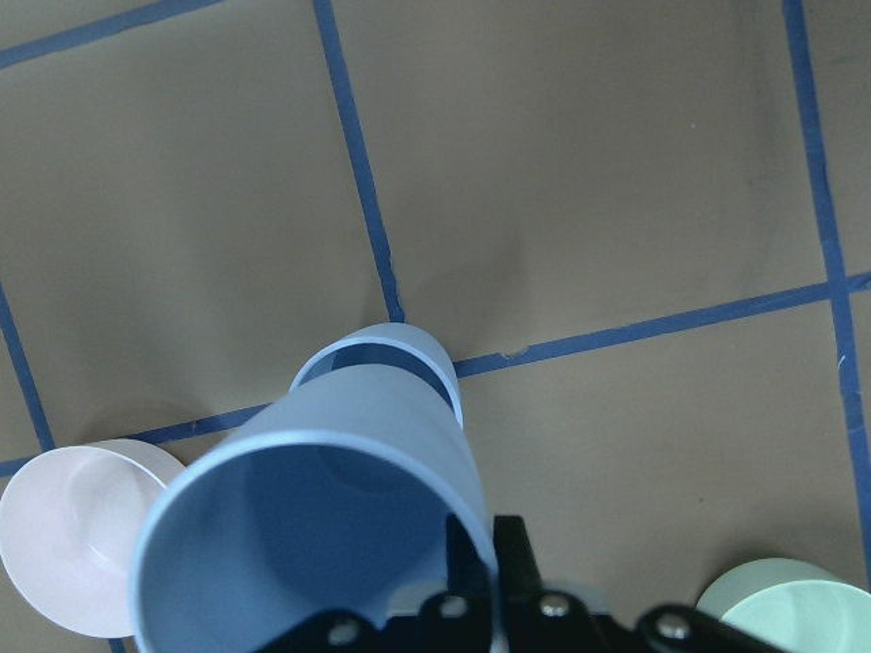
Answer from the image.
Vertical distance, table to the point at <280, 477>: 160 millimeters
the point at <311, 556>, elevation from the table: 176 millimeters
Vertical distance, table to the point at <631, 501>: 0 millimeters
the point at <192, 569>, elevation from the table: 216 millimeters
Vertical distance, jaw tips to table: 214 millimeters
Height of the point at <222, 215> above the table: 0 millimeters
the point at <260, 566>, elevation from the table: 191 millimeters
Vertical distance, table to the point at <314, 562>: 178 millimeters
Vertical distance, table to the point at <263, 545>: 184 millimeters
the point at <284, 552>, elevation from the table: 180 millimeters
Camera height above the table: 363 millimeters
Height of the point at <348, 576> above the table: 181 millimeters
